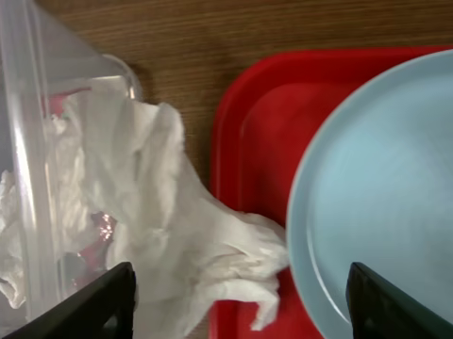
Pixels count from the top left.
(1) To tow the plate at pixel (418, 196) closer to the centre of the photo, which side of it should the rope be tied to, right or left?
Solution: Left
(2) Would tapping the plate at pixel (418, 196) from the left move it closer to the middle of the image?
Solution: No
